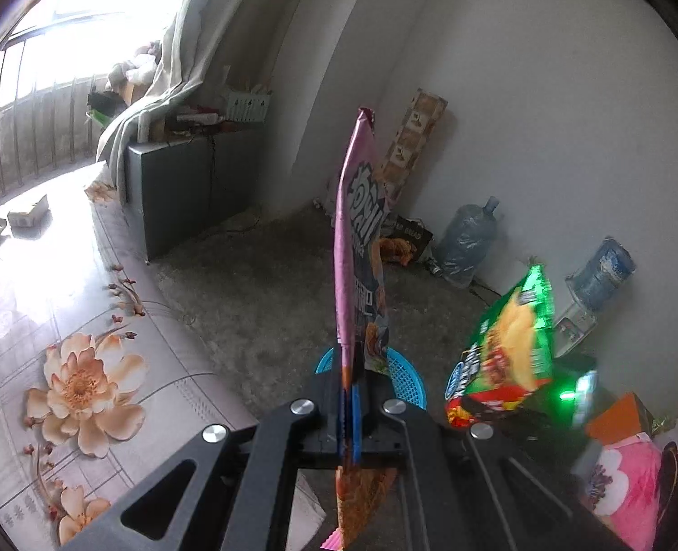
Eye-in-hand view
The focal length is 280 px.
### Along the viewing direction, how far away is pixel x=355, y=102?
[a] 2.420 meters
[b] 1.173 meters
b

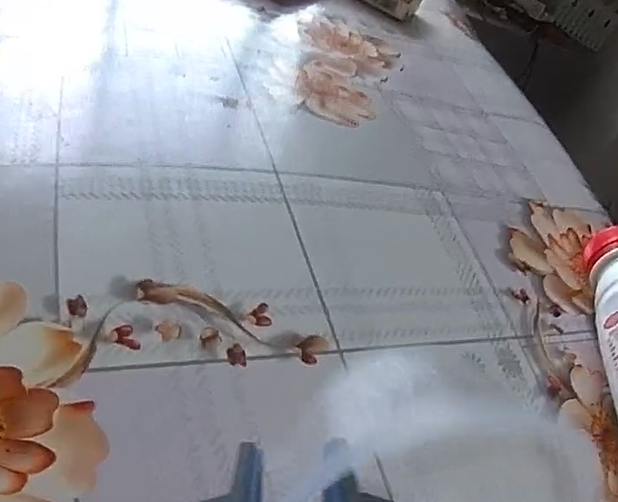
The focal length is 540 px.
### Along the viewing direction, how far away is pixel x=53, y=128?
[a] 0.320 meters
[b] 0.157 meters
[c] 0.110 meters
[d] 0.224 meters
d

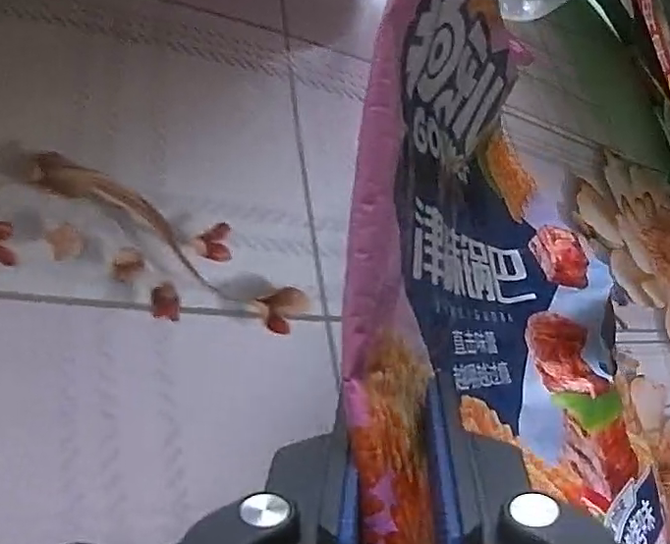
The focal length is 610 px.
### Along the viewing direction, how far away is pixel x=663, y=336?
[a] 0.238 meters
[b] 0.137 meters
a

